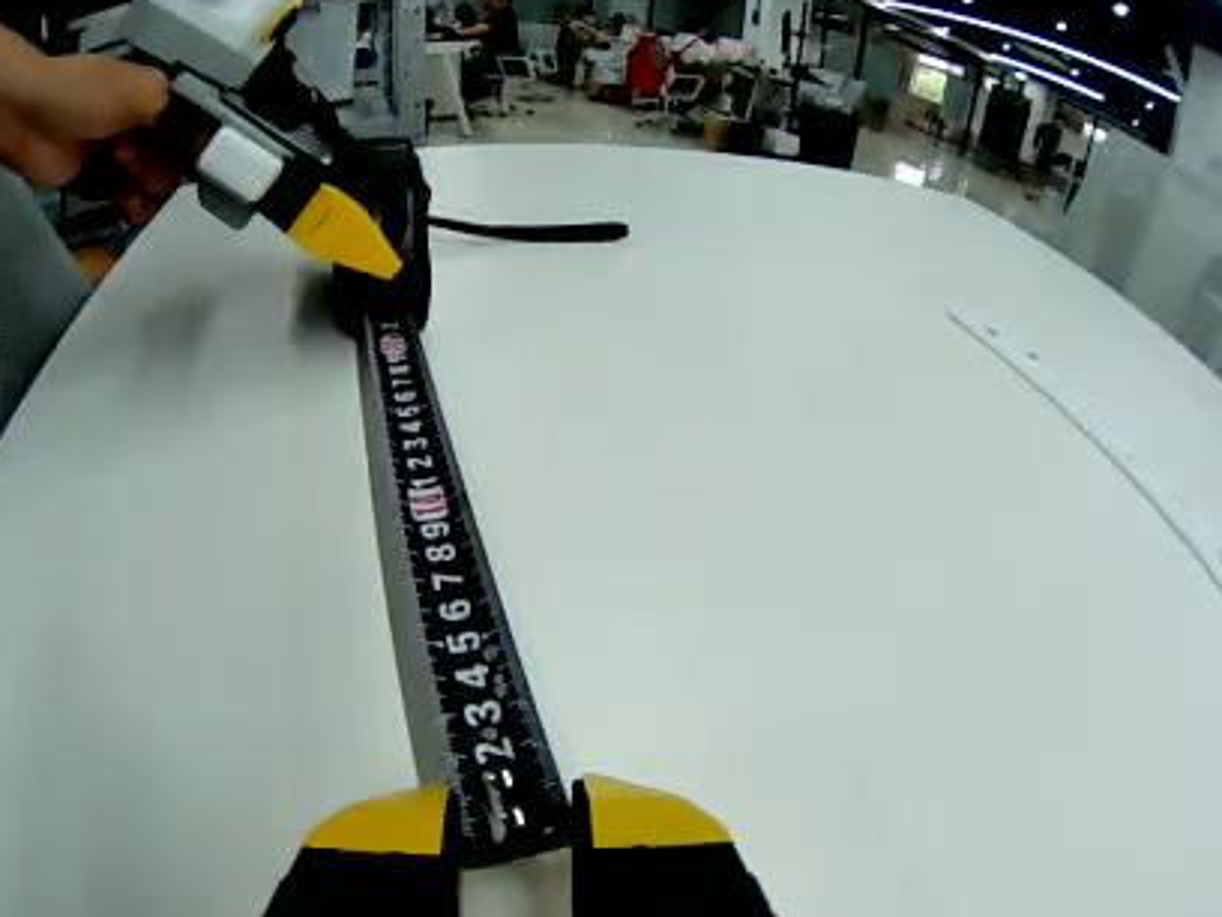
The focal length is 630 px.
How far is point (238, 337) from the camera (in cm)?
28.8
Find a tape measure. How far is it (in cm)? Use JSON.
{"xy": [474, 726], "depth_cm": 13.6}
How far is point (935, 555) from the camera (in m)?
0.198
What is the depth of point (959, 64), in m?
4.044
